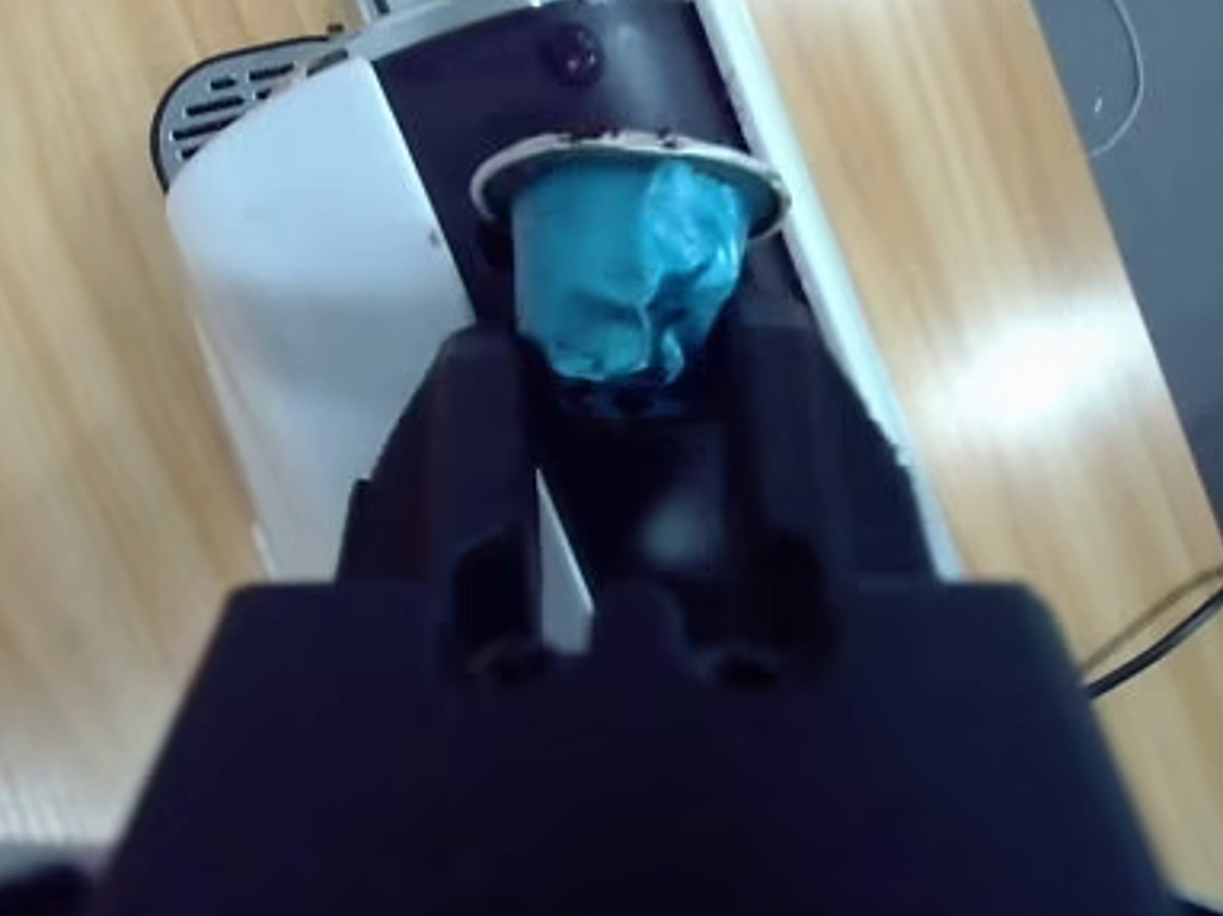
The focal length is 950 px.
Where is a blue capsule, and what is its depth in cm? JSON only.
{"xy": [624, 282], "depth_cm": 9.9}
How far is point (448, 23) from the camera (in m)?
0.119
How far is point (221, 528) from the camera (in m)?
0.299
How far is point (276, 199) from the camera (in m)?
0.123
